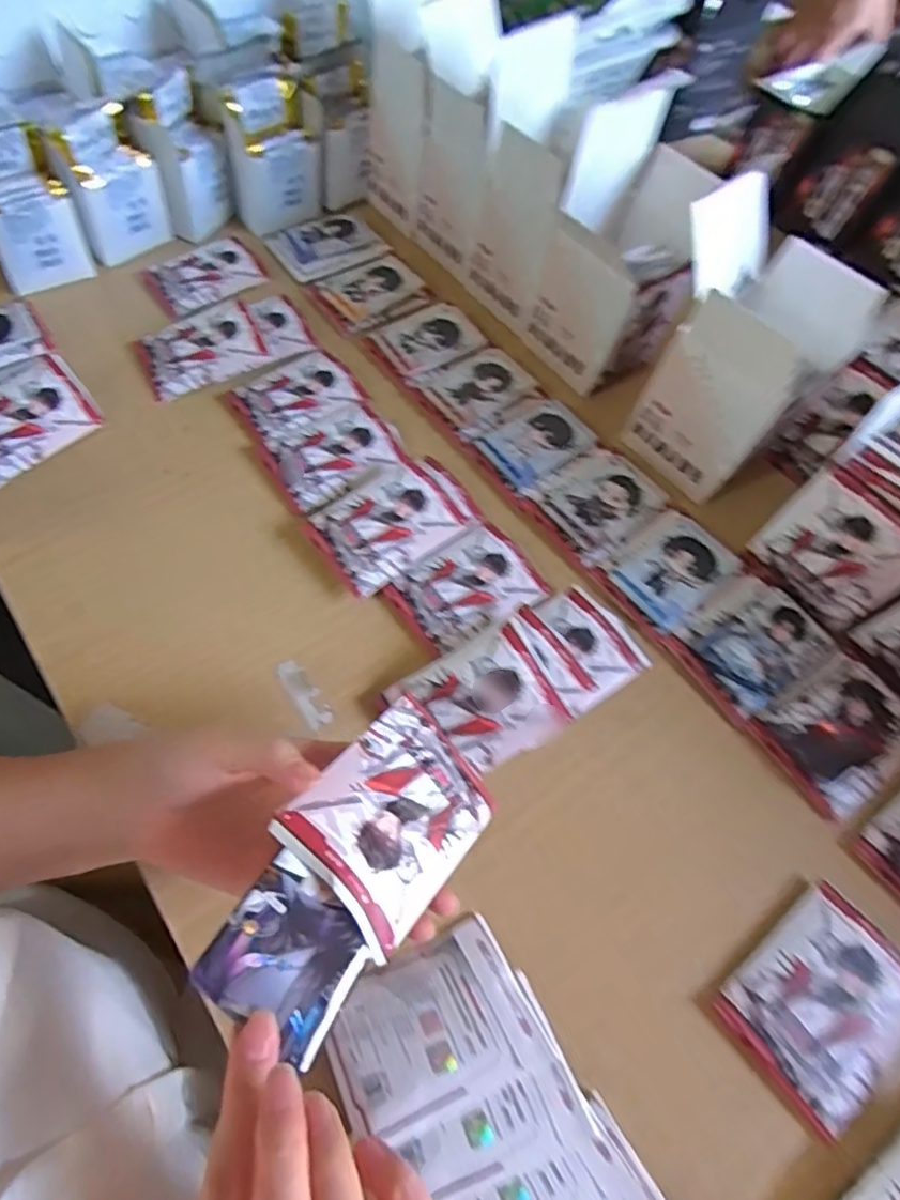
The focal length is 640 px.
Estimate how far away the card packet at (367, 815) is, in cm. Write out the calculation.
Edge pixels: (333, 893), (466, 762)
Physical size ~ 8.5 cm
Apparent size = sqrt((466 - 333)**2 + (893 - 762)**2) = 187 px
Distance from the camera = focal length * physical size / apparent size = 640 * 8.5 / 187 = 29.1 cm
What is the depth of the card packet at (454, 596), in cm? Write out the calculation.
Edge pixels: (408, 625), (521, 552)
Physical size ~ 9.4 cm
Apparent size = sqrt((521 - 408)**2 + (625 - 552)**2) = 135 px
Distance from the camera = focal length * physical size / apparent size = 640 * 9.4 / 135 = 44.6 cm
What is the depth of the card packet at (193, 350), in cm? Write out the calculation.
Edge pixels: (145, 374), (256, 329)
Physical size ~ 10.3 cm
Apparent size = sqrt((256 - 145)**2 + (374 - 329)**2) = 120 px
Distance from the camera = focal length * physical size / apparent size = 640 * 10.3 / 120 = 54.9 cm
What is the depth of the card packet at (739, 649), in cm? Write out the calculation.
Edge pixels: (701, 688), (797, 603)
Physical size ~ 8.7 cm
Apparent size = sqrt((797 - 701)**2 + (688 - 603)**2) = 128 px
Distance from the camera = focal length * physical size / apparent size = 640 * 8.7 / 128 = 43.5 cm
